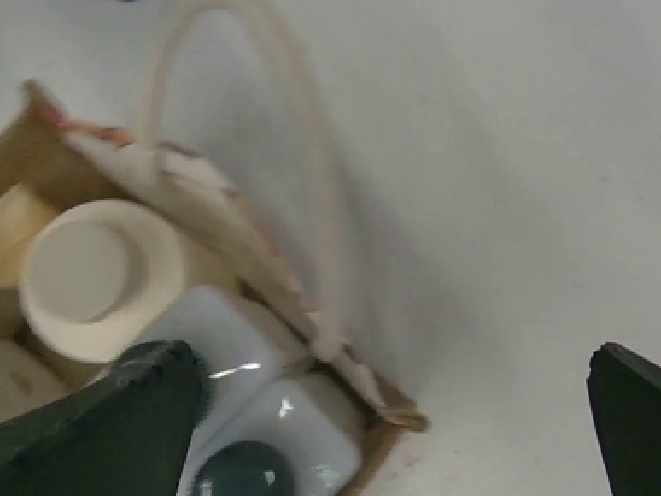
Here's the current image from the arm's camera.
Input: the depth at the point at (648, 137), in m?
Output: 0.409 metres
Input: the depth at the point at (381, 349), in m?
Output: 0.402 metres
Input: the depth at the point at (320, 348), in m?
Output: 0.254 metres
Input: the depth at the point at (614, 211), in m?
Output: 0.403 metres
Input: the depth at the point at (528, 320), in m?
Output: 0.397 metres
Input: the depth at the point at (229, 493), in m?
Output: 0.225 metres
